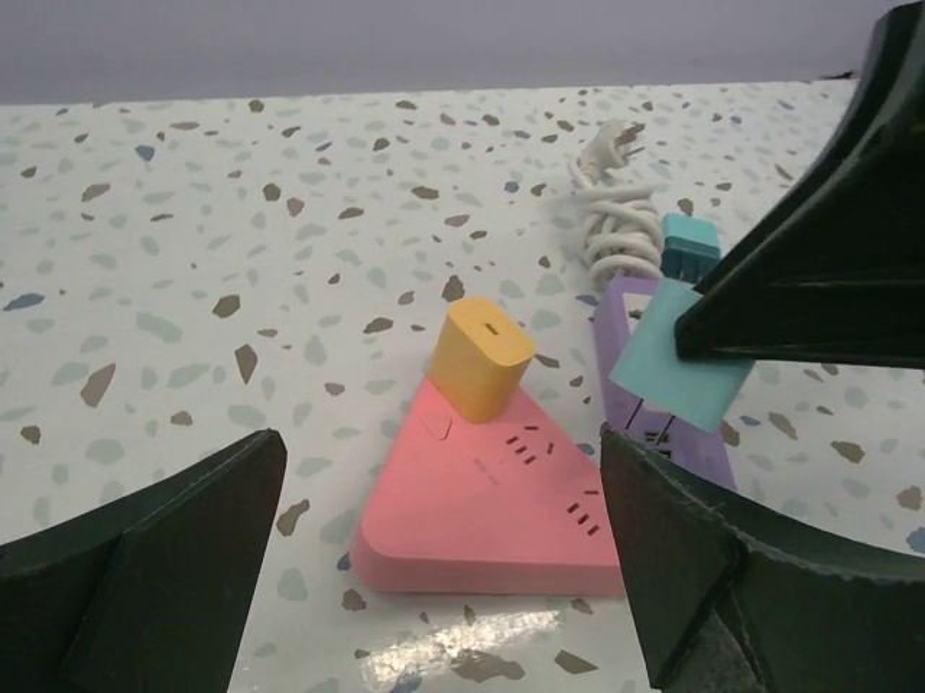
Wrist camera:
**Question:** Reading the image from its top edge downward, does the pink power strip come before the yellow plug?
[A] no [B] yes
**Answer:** A

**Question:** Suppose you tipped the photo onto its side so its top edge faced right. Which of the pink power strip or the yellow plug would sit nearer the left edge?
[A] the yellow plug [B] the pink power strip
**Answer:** B

